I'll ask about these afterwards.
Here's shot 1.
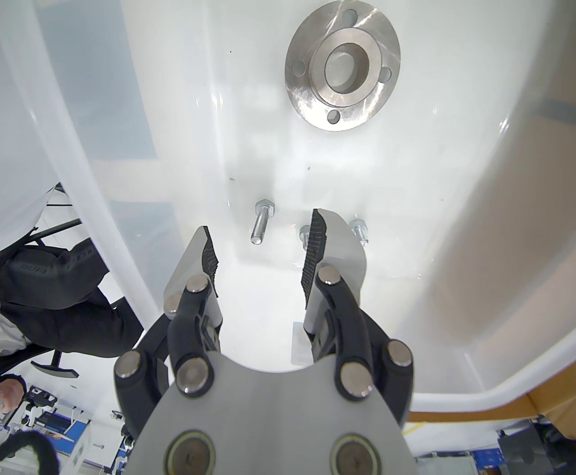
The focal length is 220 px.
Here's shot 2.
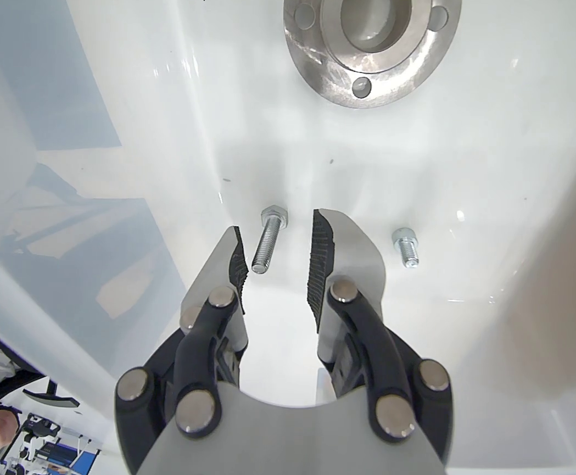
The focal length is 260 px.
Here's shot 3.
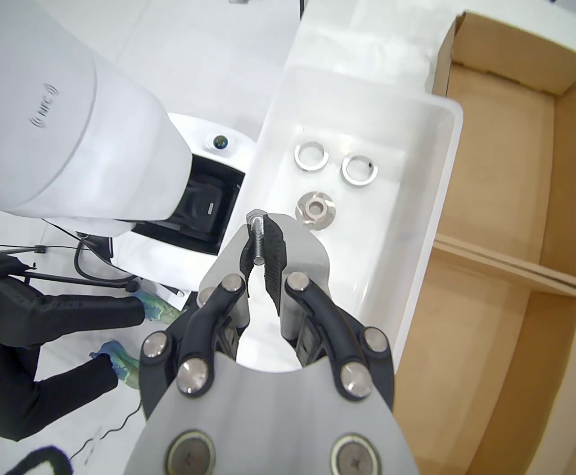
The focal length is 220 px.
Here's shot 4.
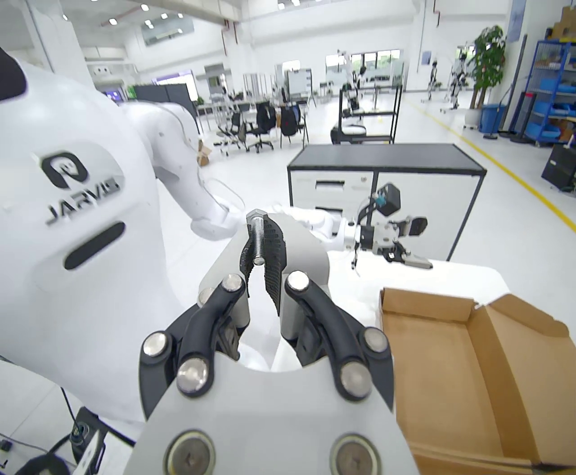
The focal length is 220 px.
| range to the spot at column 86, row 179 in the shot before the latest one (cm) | 22.9 |
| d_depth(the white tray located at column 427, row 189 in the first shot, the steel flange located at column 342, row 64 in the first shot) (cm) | 4.1 |
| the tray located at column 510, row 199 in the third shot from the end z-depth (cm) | 11.7 |
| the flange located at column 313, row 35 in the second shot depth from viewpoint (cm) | 8.2 |
